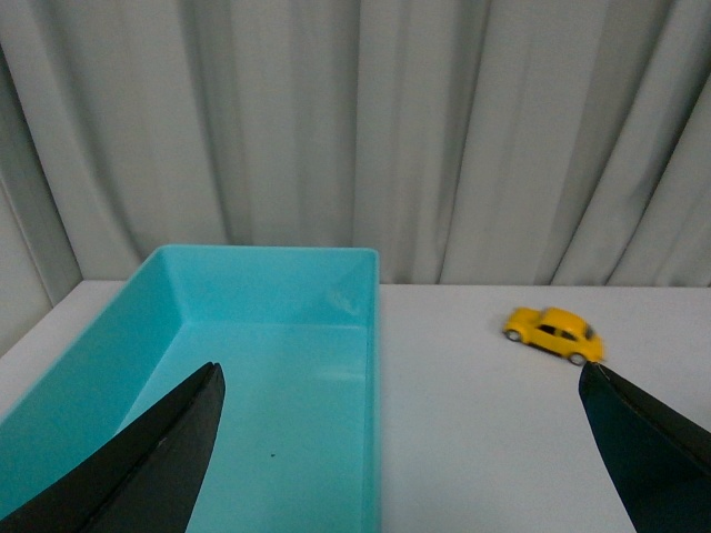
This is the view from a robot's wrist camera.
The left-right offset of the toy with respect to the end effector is 20.8 cm right.
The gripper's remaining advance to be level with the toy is 30.5 cm.
